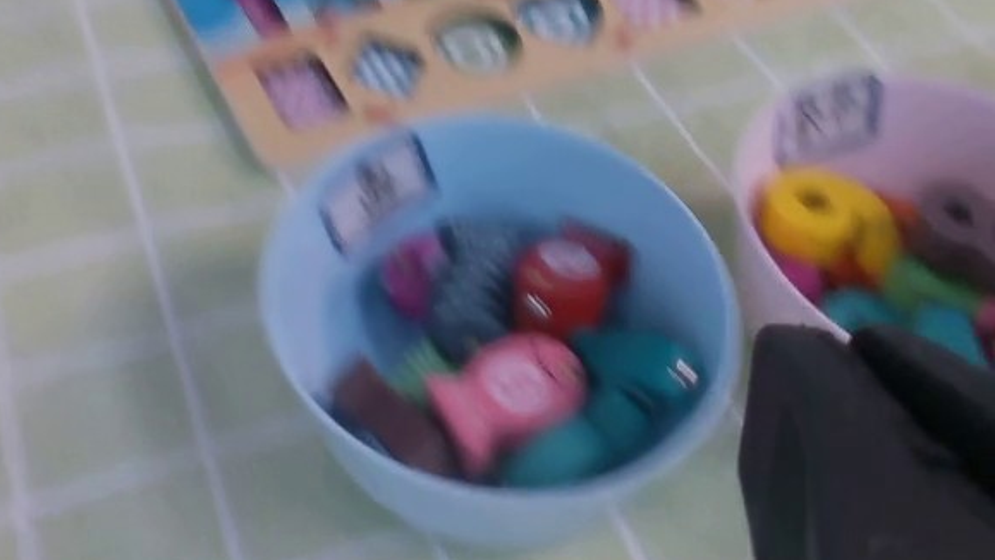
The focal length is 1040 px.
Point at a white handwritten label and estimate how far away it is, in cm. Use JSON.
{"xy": [829, 119], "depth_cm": 34.3}
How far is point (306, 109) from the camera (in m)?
0.38
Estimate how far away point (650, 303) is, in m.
0.30
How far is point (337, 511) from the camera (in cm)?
27.9
